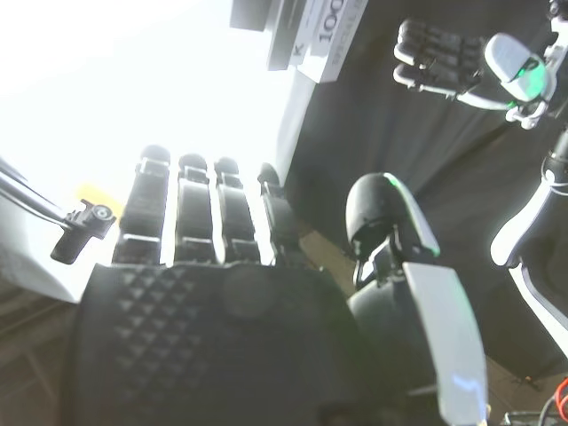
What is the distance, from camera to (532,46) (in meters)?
0.825
